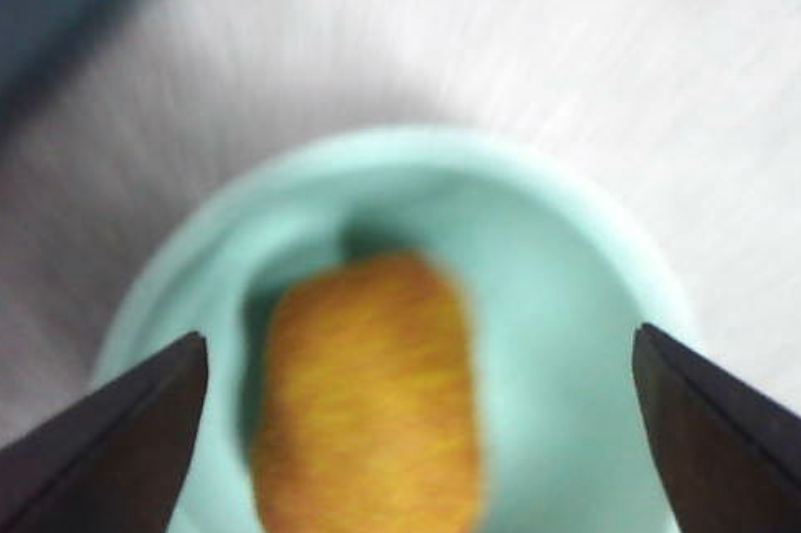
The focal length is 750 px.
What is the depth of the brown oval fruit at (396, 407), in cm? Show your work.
Physical size ≈ 4.5 cm
Edges: (261, 407), (474, 407)
Apparent size = 474 - 261 = 213 px
Depth = focal length * physical size / apparent size = 750 * 4.5 / 213 = 15.8 cm
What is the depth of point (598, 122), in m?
0.22
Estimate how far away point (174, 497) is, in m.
0.11
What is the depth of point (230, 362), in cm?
18.3
